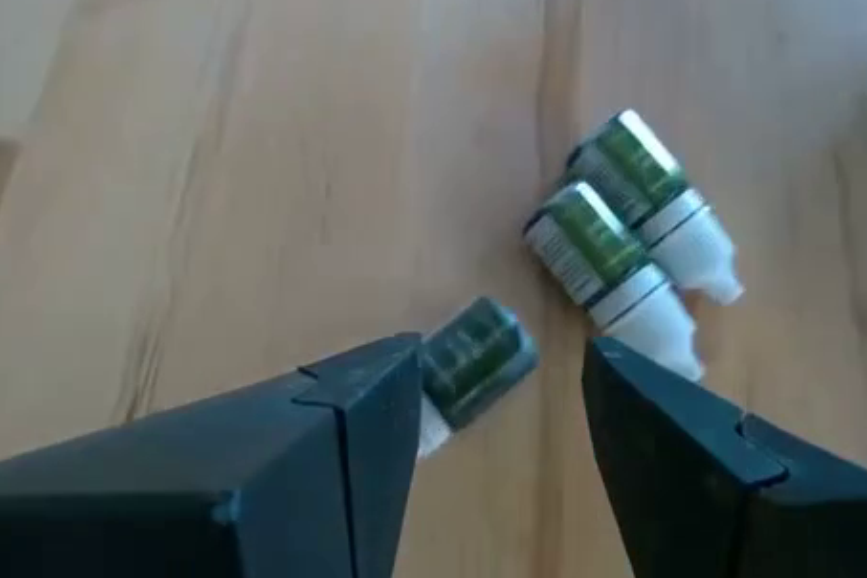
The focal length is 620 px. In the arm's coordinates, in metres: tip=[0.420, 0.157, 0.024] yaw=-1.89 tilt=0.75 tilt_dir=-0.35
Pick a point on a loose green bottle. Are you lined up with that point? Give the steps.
Loose green bottle: at (477, 362)
Going straight down, the gripper lands at: (506, 370)
Gap right in the picture ≈ -0.005 m
Gap up in the picture ≈ 0.002 m
Picture right, in the arm's axes = (cos(yaw), sin(yaw)) = (cos(-1.89), sin(-1.89)) = (-0.314, -0.949)
Picture up, in the arm's axes = (-sin(yaw), cos(yaw)) = (0.949, -0.314)
Move = gap right * picture right + gap up * picture up = -0.005 * (-0.314, -0.949) + 0.002 * (0.949, -0.314) = (0.003, 0.004) m
Target = tip + move = (0.420, 0.157) + (0.003, 0.004) = (0.423, 0.161) m
Distance to move = sqrt(0.003^2 + 0.004^2) = 0.005 m
Lined up (within 0.02 m)? 0.005 < 0.02, so yes
